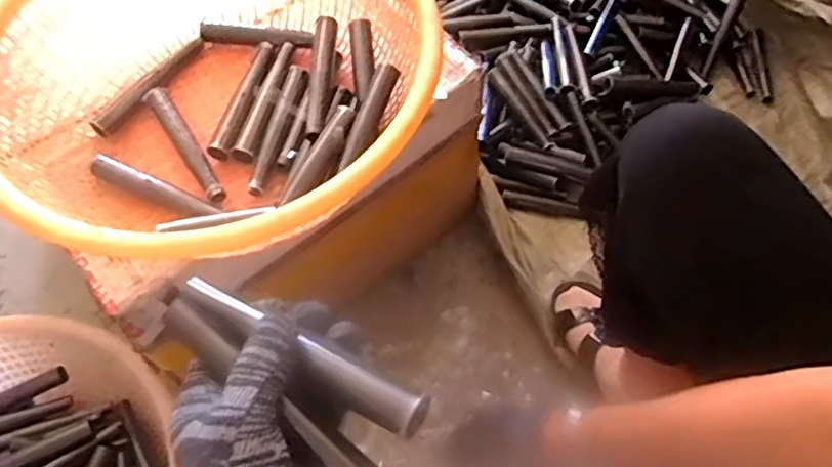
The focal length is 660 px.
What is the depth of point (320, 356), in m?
0.326
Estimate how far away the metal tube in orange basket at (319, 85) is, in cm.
65.7
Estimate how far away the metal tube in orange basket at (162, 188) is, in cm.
62.6
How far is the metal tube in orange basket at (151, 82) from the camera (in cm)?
68.8
